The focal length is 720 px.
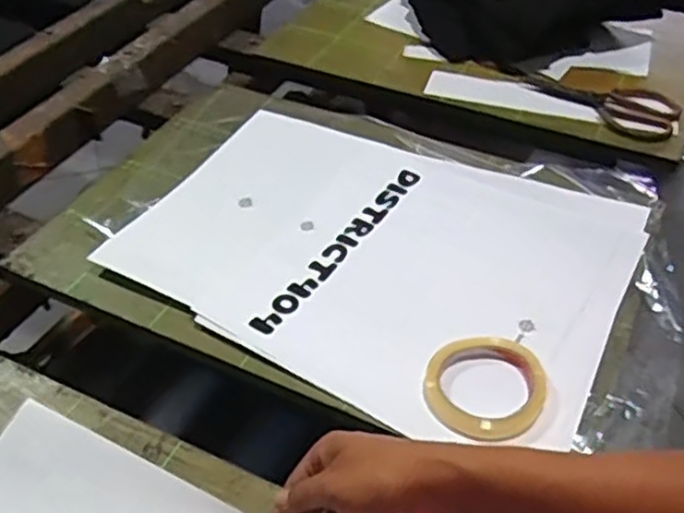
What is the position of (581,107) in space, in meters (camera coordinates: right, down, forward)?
(0.304, -0.190, 0.914)

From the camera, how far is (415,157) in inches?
32.92

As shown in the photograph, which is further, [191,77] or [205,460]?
[191,77]

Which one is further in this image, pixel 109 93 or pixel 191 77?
pixel 191 77

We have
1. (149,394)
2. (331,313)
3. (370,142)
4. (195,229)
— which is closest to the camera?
(331,313)

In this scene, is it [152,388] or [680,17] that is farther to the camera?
[152,388]

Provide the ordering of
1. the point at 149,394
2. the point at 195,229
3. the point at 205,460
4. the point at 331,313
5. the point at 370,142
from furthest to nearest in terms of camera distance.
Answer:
the point at 149,394, the point at 370,142, the point at 195,229, the point at 331,313, the point at 205,460

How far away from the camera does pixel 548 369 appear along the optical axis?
24.67 inches

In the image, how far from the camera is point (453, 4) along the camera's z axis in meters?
1.04

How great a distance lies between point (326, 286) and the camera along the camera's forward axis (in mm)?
701

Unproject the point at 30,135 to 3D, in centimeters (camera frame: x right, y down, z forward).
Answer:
(-36.3, -14.1, 83.9)

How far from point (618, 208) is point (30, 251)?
60.8 cm

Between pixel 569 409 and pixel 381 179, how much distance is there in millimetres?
336

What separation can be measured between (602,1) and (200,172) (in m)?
0.66

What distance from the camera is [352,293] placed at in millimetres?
698

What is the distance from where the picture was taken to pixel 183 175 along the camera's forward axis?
2.698ft

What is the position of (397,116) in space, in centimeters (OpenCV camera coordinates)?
(7.6, -19.1, 98.2)

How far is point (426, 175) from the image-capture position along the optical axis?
81.4 cm

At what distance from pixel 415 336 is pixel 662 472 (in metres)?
0.29

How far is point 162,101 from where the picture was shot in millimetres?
948

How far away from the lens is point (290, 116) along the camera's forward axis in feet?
3.01

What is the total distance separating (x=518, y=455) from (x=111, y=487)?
11.72 inches

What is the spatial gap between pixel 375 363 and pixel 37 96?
2.102ft
